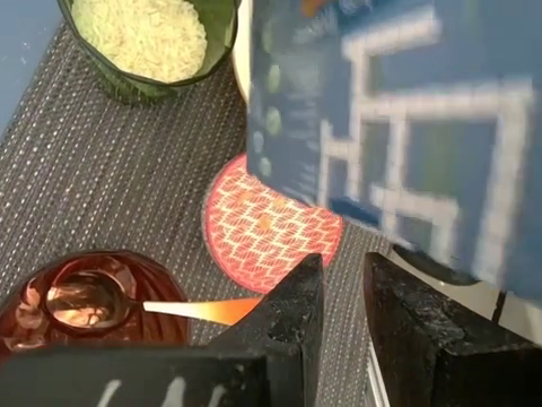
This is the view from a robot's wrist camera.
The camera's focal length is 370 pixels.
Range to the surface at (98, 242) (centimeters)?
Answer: 28.4 centimeters
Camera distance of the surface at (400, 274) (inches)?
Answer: 3.4 inches
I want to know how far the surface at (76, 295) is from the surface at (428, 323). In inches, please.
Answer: 9.5 inches
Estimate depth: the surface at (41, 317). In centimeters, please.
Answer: 24.7 centimeters
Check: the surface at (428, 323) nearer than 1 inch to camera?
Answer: no
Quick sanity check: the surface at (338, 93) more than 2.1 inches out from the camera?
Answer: yes
